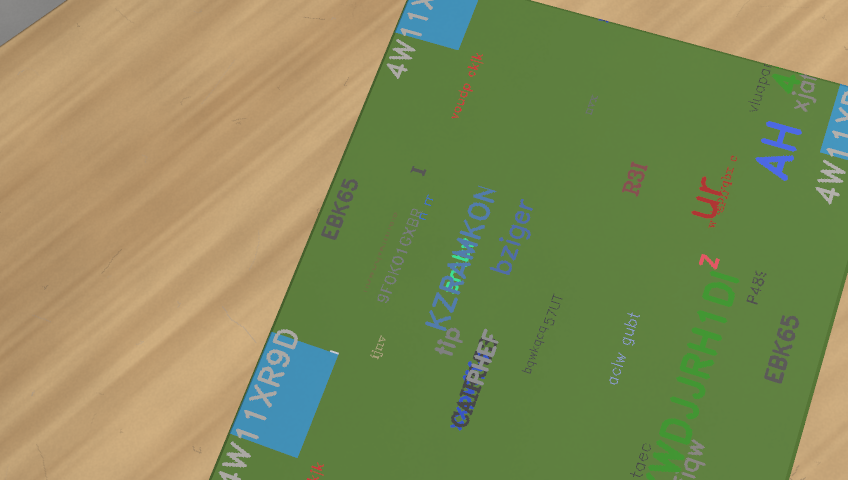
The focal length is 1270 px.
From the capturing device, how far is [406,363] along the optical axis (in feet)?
0.863

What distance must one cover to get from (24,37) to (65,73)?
20 mm

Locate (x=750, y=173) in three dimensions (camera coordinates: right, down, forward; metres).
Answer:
(0.069, -0.014, 0.268)

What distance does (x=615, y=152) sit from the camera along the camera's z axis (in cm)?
27.3

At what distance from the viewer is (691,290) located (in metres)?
0.261

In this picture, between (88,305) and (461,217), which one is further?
(88,305)

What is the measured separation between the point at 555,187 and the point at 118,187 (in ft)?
0.561

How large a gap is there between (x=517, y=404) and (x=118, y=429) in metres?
0.154

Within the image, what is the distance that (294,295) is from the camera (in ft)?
0.887

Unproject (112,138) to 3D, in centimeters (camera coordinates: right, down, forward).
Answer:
(-9.7, -3.2, 39.7)

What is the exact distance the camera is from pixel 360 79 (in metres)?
0.394

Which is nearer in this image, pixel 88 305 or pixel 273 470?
pixel 273 470

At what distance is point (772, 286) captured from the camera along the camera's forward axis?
0.260 m

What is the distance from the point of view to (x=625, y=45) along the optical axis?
0.921 ft

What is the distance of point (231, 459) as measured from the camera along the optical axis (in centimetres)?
26.0

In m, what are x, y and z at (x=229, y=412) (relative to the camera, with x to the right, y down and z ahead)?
(-0.056, 0.049, 0.364)

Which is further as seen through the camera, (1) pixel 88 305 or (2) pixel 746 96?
(1) pixel 88 305

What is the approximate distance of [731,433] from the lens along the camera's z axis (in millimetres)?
251

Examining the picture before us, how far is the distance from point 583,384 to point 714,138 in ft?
0.198

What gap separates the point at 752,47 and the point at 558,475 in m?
0.183

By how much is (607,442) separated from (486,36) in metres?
0.094
